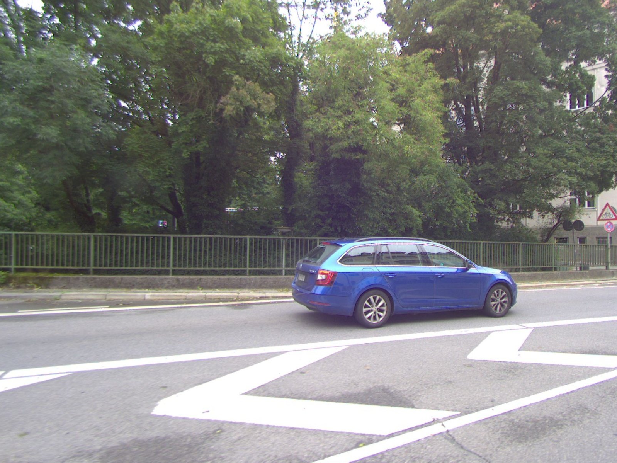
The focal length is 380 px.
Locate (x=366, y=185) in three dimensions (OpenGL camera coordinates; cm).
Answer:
(253, 193, -1648)

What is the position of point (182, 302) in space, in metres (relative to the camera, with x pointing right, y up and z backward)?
(-2.74, -1.49, -8.51)

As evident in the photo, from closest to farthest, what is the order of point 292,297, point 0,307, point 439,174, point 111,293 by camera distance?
1. point 292,297
2. point 0,307
3. point 111,293
4. point 439,174

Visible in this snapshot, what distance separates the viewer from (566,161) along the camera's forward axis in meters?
16.1

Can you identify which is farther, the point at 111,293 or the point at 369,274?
the point at 111,293

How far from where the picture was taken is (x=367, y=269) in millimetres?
6153

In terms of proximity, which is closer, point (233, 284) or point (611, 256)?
point (233, 284)

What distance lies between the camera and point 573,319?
6.58 metres

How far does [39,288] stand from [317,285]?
7.48 m

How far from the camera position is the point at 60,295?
29.3 feet

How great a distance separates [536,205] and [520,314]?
11593 millimetres

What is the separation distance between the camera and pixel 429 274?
651 cm

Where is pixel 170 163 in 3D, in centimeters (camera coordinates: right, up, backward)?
(-456, 217, -1305)

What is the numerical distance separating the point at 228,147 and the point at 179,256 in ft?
15.6

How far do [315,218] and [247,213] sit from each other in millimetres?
2950

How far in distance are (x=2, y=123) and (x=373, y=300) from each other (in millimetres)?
8618

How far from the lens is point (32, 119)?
9.29 metres

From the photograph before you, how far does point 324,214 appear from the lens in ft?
55.9

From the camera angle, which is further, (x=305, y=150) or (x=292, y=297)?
(x=305, y=150)

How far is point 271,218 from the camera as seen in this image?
1914cm

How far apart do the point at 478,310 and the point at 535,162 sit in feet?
40.1

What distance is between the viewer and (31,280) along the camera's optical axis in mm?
9610

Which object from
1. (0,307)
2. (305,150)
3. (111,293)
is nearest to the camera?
(0,307)
